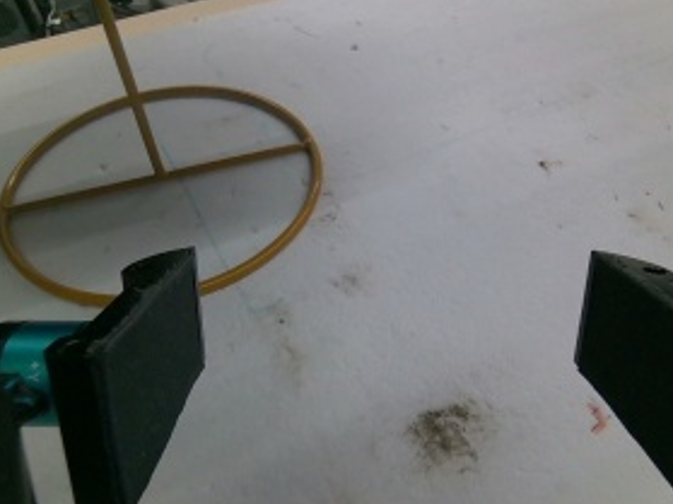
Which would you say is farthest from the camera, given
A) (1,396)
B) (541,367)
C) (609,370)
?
(541,367)

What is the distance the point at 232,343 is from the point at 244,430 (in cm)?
3.8

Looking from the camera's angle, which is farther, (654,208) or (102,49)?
(102,49)

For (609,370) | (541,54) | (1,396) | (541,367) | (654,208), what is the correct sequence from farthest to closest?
1. (541,54)
2. (654,208)
3. (541,367)
4. (609,370)
5. (1,396)

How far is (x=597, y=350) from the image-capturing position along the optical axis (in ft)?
0.318

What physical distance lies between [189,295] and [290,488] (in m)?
0.107

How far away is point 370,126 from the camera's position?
30.9 cm

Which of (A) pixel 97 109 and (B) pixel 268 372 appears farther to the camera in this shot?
(A) pixel 97 109

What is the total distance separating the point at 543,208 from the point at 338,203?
10.3 cm

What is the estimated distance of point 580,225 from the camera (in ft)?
0.831

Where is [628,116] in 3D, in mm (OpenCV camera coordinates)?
(176, -81, 313)

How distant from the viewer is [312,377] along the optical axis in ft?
0.662

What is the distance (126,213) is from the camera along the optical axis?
0.865 feet

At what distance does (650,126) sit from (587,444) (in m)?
0.212

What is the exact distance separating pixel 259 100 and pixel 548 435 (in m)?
0.242

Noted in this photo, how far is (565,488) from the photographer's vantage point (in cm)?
17.3

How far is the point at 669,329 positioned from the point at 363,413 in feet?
0.426

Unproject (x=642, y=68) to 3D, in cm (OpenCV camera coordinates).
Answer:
(20.6, -12.3, 34.9)

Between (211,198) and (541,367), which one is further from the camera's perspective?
(211,198)

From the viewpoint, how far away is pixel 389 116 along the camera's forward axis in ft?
1.032

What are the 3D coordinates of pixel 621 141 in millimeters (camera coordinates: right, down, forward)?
(163, -63, 298)

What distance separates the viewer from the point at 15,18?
1213mm

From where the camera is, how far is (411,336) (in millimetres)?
213
